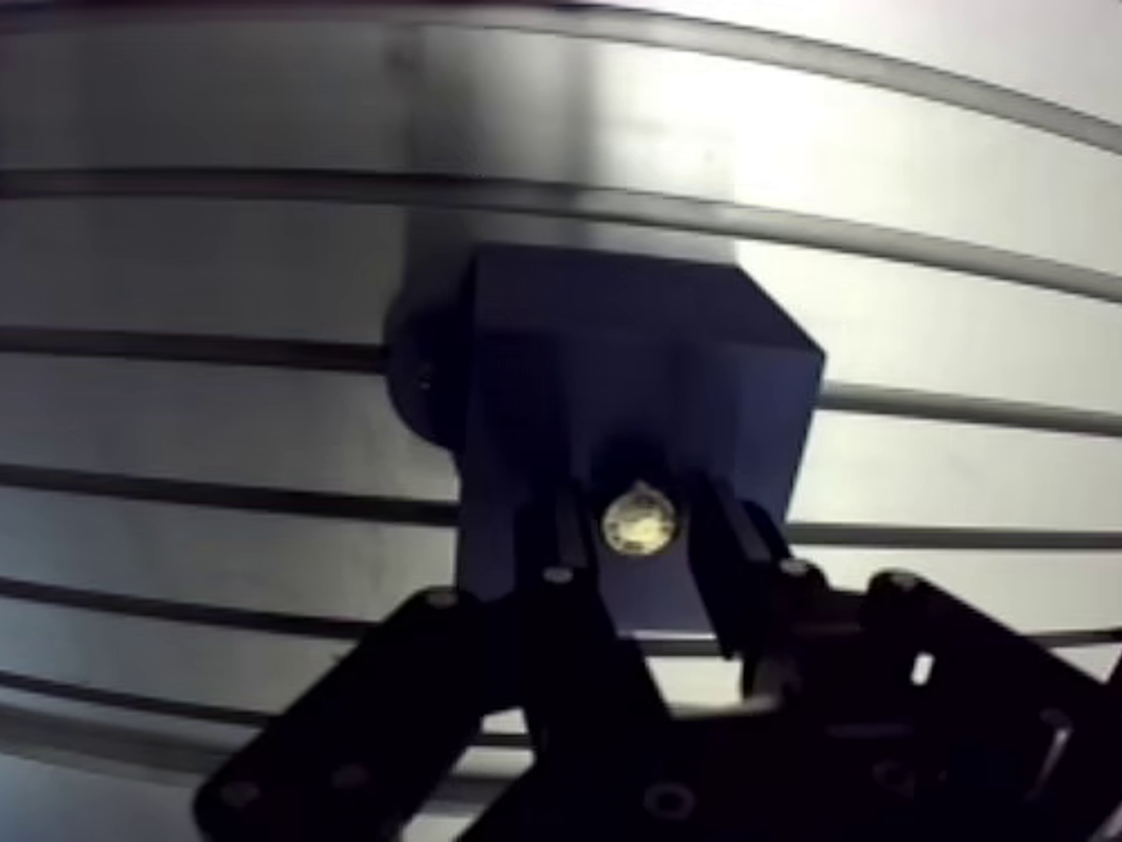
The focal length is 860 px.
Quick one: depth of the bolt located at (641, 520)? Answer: 176 millimeters
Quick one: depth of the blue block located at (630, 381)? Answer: 172 millimeters
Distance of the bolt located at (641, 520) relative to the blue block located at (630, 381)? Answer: 29 millimeters
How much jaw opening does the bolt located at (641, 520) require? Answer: 16 millimeters
